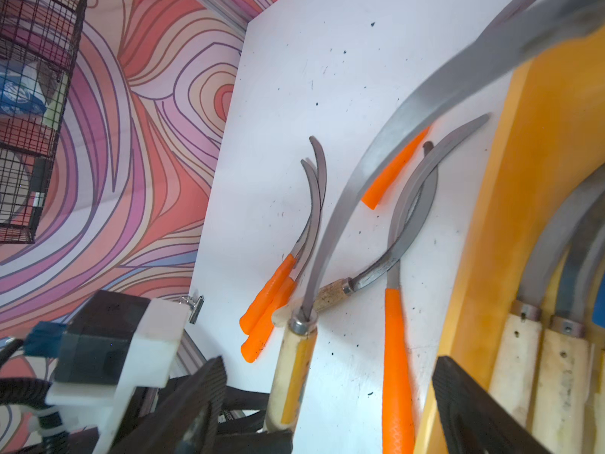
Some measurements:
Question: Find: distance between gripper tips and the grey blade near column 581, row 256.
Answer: 18.1 centimetres

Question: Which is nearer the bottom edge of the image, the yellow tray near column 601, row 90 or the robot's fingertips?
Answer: the robot's fingertips

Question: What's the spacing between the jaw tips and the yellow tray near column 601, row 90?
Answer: 24.5 centimetres

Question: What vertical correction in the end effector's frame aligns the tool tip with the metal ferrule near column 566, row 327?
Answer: down 3.5 centimetres

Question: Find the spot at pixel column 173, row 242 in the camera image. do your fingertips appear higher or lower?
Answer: lower

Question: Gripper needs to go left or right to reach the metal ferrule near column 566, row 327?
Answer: right

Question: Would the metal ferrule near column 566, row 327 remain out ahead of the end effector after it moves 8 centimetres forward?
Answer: no

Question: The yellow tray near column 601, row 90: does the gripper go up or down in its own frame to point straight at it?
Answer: up

